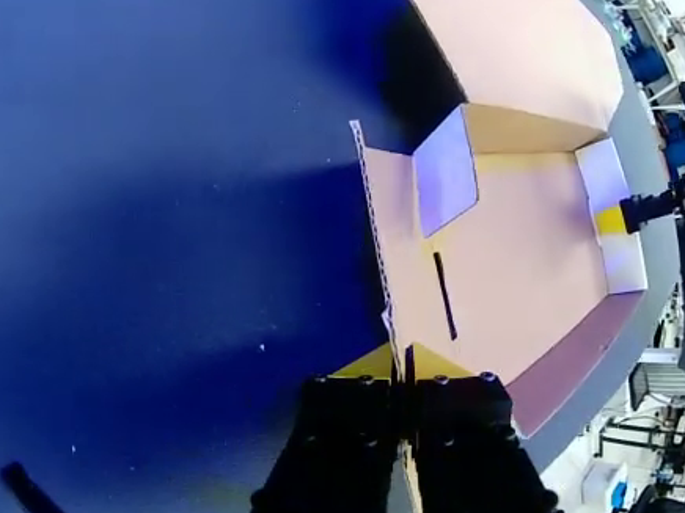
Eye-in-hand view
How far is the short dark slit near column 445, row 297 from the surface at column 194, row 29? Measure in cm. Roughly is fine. 17 centimeters
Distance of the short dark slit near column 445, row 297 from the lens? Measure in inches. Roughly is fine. 6 inches
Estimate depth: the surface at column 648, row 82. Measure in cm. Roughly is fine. 224 centimeters
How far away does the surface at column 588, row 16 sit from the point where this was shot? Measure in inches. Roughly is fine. 6 inches
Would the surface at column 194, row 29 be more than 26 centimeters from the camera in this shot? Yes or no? no
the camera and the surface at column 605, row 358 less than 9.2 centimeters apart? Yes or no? no
